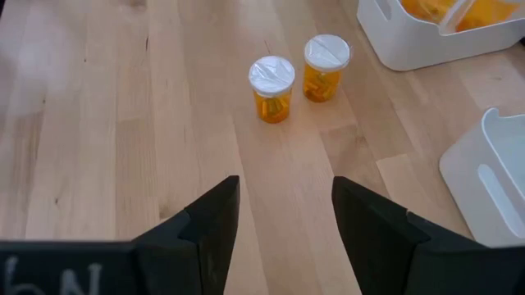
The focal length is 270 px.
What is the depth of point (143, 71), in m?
0.35
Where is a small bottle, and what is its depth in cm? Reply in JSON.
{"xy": [326, 49], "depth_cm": 26.4}
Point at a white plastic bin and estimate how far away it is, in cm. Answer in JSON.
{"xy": [481, 163], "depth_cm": 21.9}
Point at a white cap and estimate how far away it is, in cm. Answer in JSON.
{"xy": [272, 72], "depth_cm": 25.7}
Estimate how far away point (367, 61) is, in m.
0.34
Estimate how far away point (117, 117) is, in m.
0.32
